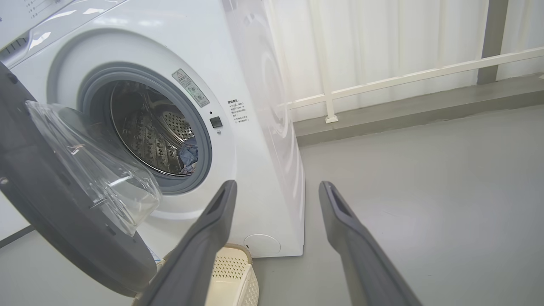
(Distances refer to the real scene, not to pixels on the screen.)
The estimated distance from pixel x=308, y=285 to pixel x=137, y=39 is 64.6 cm.
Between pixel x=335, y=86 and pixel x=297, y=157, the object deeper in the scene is pixel x=335, y=86.
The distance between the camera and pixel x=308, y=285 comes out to 51.1 cm.
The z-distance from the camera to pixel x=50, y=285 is 78.8 cm.
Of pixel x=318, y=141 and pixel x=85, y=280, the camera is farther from pixel x=318, y=141.
